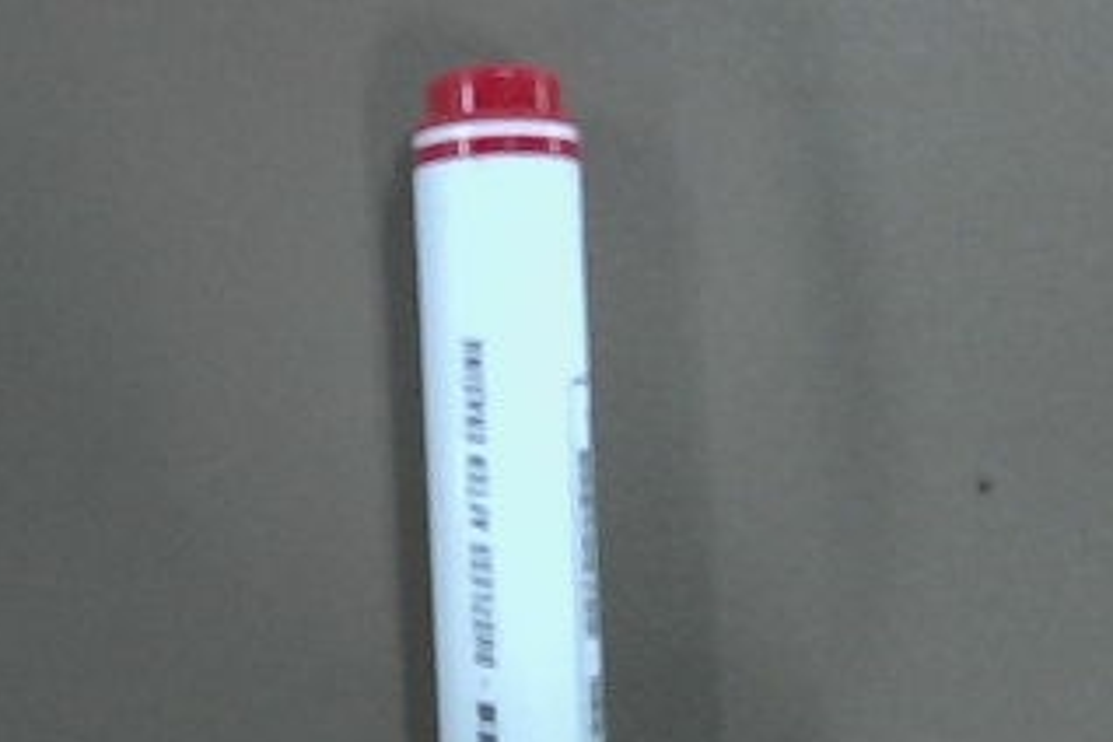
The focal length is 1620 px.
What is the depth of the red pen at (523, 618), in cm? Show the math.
Actual span ≈ 1.5 cm
Edges: (431, 622), (599, 615)
Span in pixels = sqrt((599 - 431)^2 + (622 - 615)^2) = 168 px
Depth = focal length * actual span / span in pixels = 1620 * 1.5 / 168 = 14.5 cm
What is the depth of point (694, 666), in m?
0.160
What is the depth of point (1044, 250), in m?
0.162
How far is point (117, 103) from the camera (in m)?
0.163
